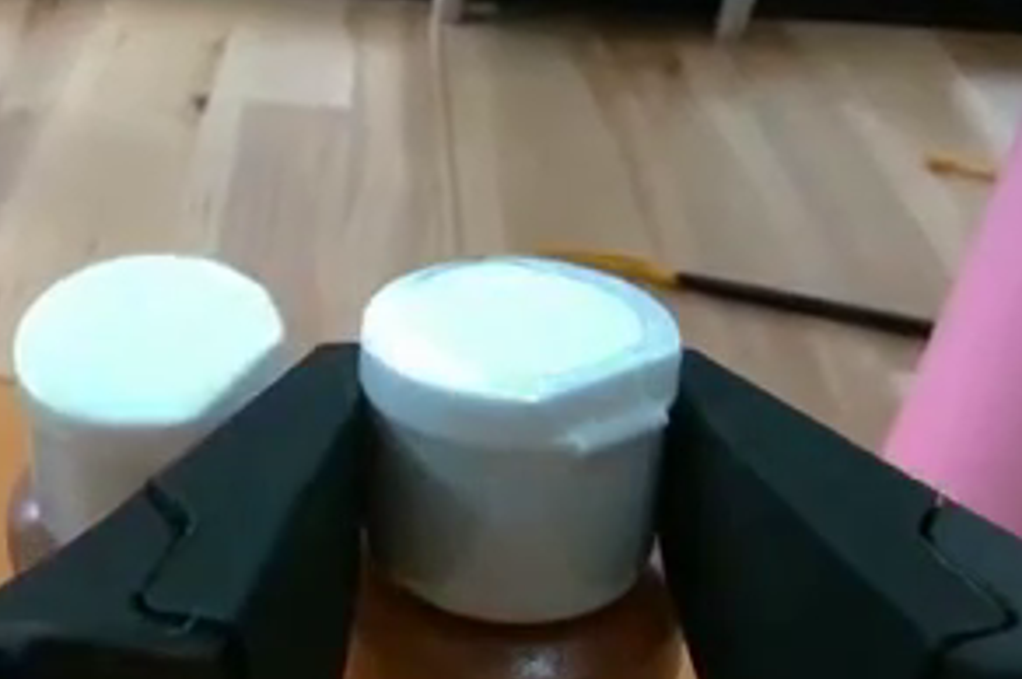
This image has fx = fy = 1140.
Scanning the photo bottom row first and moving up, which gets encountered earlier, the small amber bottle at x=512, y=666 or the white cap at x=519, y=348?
The small amber bottle.
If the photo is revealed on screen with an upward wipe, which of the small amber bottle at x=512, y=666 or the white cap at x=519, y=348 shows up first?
The small amber bottle.
